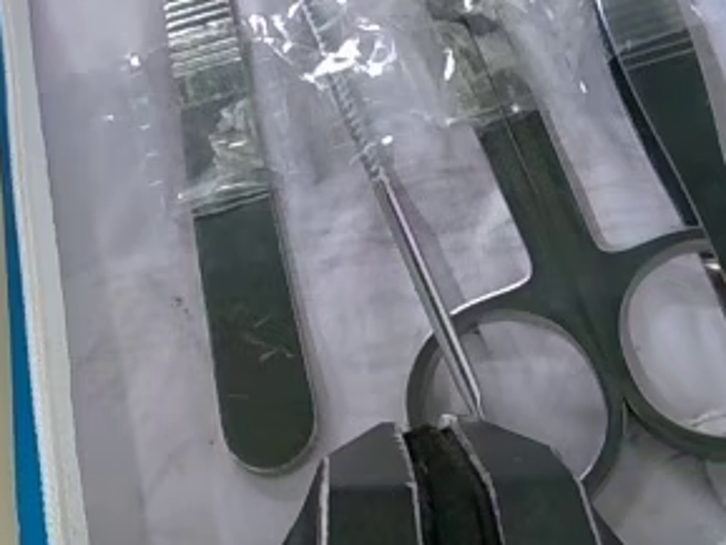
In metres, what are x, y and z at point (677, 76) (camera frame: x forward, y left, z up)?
(0.122, -0.037, 0.023)

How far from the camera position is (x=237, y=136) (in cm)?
12.9

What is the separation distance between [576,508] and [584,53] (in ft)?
0.263

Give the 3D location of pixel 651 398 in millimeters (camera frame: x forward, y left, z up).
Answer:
(103, -30, -13)

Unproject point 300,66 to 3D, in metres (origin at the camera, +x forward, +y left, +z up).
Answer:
(0.133, 0.008, 0.027)

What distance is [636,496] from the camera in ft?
0.318

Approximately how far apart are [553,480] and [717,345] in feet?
0.168

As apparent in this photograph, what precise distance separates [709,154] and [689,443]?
3.6 centimetres

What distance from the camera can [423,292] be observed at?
0.114m

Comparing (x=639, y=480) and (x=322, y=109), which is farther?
(x=322, y=109)

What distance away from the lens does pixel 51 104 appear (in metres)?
0.139

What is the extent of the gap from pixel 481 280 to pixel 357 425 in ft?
0.072

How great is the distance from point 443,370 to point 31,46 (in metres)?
0.081

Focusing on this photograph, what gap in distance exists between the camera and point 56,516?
0.103 m

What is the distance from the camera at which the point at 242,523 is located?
102mm

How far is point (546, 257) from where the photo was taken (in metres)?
0.112

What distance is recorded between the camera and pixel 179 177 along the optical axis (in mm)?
128

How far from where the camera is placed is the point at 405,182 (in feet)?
0.394

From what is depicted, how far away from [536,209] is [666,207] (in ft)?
0.048

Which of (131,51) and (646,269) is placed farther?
(131,51)
